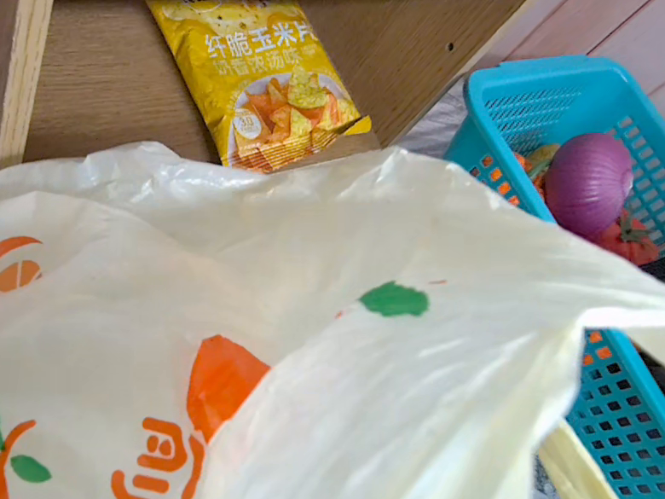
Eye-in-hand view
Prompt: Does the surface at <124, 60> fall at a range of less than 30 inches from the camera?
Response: Yes.

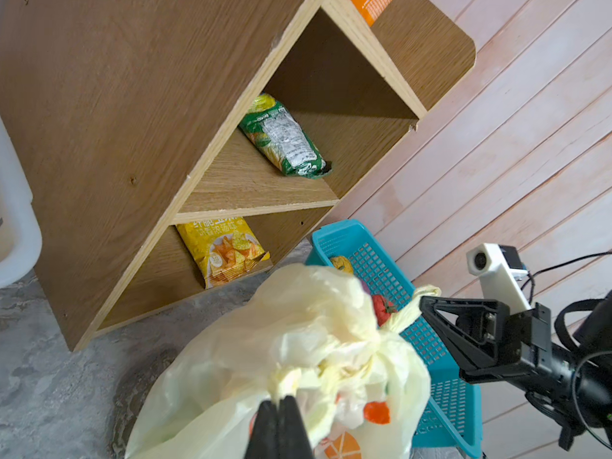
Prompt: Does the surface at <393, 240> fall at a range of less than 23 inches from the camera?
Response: No.

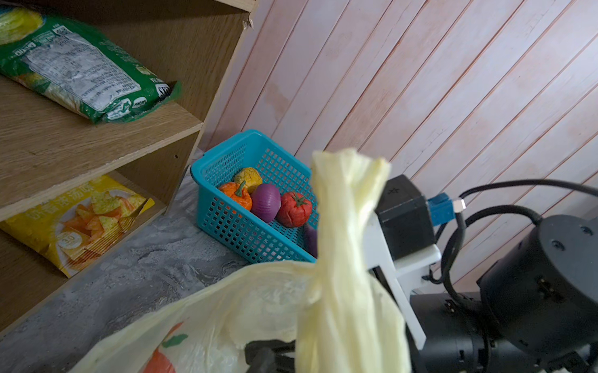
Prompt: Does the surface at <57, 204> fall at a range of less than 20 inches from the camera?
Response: Yes.

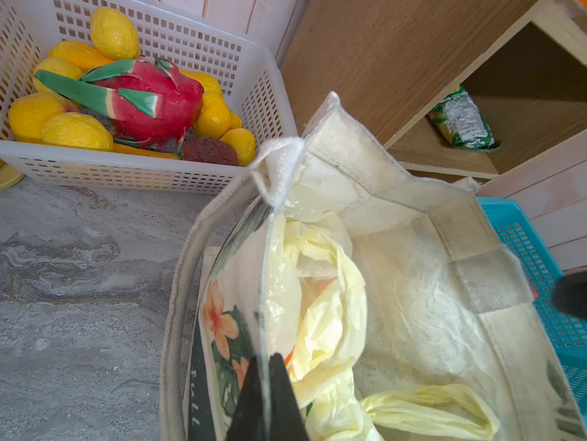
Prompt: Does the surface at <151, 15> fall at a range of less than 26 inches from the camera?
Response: Yes.

